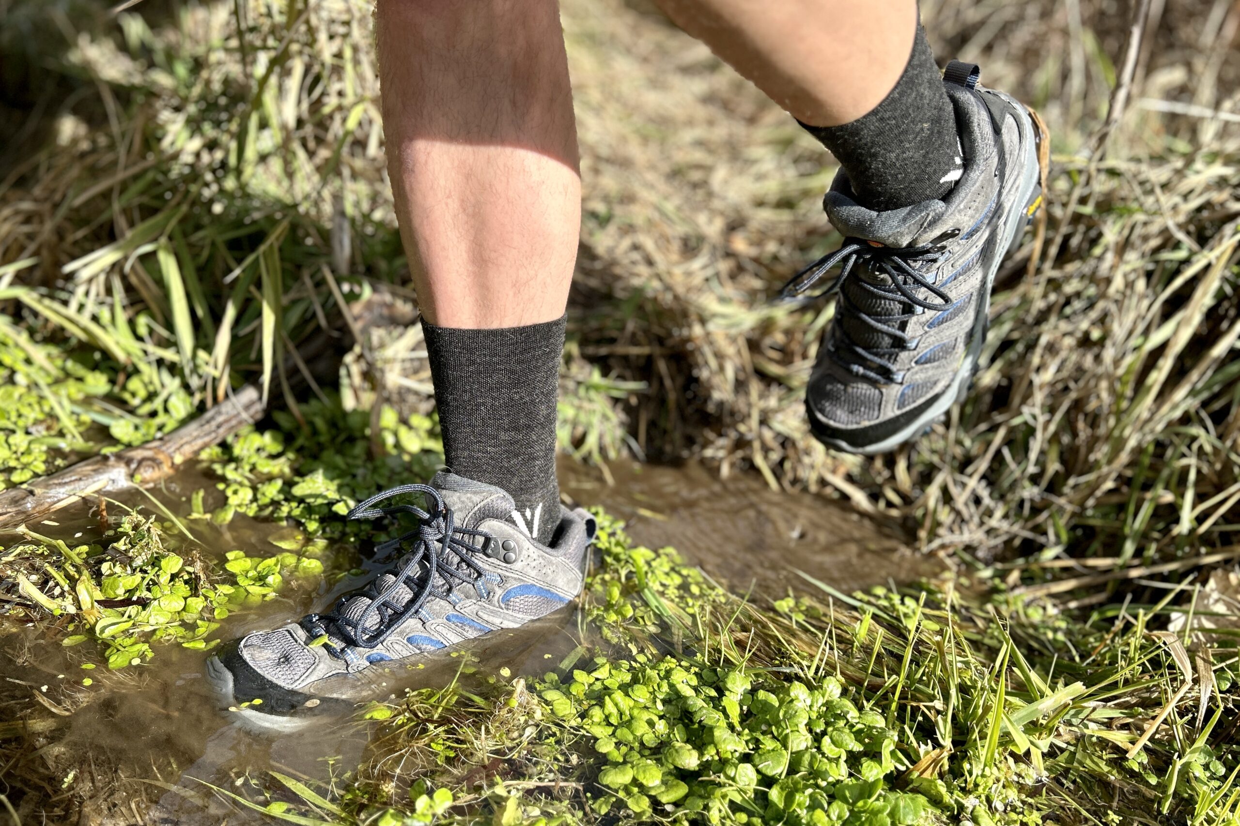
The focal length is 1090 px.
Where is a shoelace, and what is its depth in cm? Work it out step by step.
Position in the image: (410, 571)
Edge pixels: (341, 638), (453, 514)
Span in the image = sqrt((453 - 341)^2 + (638 - 514)^2) = 167 px
Real span ≈ 10.8 cm
Depth = focal length * real span / span in the image = 1090 * 10.8 / 167 = 70.5 cm
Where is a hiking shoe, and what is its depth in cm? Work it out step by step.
Position in the image: (920, 280)
Edge pixels: (838, 447), (1010, 98)
Span in the image = sqrt((1010 - 838)^2 + (447 - 98)^2) = 389 px
Real span ≈ 26.7 cm
Depth = focal length * real span / span in the image = 1090 * 26.7 / 389 = 74.8 cm
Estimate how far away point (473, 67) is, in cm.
63.3
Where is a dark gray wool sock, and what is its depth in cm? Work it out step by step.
Position in the image: (501, 411)
Edge pixels: (479, 330), (538, 540)
Span in the image = sqrt((538 - 479)^2 + (540 - 330)^2) = 218 px
Real span ≈ 14.0 cm
Depth = focal length * real span / span in the image = 1090 * 14.0 / 218 = 70.0 cm
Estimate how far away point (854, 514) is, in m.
0.981
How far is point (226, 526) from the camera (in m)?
0.778
